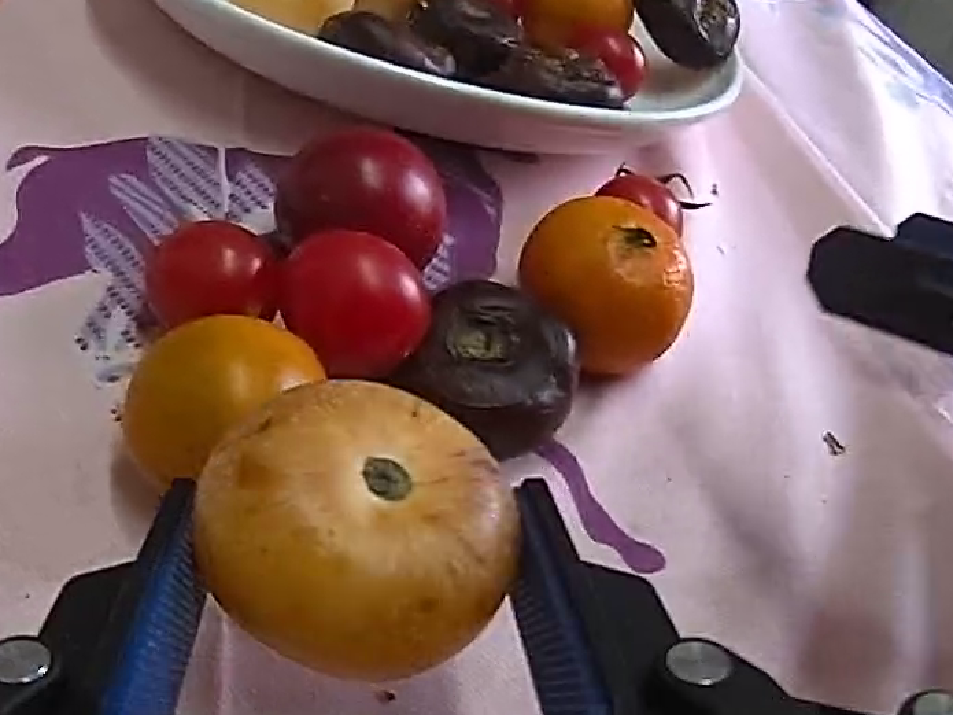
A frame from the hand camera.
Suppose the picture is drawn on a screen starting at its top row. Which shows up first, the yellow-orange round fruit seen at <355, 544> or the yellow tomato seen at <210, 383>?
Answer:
The yellow tomato.
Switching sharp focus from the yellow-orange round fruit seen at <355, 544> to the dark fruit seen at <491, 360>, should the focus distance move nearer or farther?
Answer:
Farther.
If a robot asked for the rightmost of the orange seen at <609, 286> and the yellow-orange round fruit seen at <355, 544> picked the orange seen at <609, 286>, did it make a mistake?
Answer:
No.
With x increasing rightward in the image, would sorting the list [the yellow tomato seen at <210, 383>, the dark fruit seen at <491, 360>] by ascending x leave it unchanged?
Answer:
Yes.
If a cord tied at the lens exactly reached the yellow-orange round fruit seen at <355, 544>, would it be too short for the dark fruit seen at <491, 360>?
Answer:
Yes.
